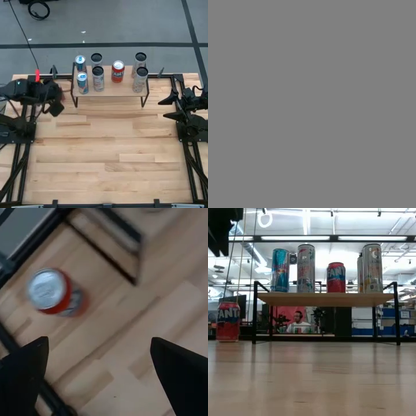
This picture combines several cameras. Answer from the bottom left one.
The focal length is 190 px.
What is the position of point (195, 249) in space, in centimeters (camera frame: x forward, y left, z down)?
(33.0, -15.2, -10.5)

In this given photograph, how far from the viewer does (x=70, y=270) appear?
361 mm

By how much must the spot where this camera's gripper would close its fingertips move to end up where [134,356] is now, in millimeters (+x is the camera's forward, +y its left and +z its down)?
(218, -54, 56)

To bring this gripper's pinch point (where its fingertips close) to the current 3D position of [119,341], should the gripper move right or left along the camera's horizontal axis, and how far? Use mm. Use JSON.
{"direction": "right", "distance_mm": 28}

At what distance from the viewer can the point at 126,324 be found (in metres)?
0.34

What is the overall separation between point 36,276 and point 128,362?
208mm

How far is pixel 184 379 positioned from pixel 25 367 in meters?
0.07

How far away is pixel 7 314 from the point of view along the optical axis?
0.37 metres

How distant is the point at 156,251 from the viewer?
0.34 m

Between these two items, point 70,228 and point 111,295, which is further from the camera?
point 70,228

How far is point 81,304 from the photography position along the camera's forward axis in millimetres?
292

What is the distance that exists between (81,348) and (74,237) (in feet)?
0.71

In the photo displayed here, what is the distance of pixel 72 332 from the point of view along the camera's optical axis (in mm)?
348

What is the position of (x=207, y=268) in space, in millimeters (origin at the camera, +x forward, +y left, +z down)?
(325, -168, -72)

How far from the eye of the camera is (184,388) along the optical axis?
80 millimetres

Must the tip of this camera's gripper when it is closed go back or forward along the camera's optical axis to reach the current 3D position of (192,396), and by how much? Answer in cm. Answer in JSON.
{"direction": "back", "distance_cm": 3.4}

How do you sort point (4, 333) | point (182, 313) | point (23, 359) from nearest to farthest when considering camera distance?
point (23, 359) < point (182, 313) < point (4, 333)

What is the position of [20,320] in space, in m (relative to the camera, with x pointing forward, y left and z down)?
(0.367, 0.173, 0.018)

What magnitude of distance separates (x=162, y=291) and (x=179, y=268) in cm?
4.7

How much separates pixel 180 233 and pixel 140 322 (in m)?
0.17

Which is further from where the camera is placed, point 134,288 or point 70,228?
point 70,228

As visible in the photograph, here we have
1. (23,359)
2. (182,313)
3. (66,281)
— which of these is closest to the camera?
(23,359)

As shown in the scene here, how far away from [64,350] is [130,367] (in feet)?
0.41

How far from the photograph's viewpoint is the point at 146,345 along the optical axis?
327 mm

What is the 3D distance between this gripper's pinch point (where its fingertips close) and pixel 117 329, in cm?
22.8

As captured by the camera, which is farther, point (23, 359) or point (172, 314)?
point (172, 314)

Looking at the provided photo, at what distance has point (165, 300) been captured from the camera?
32.9cm
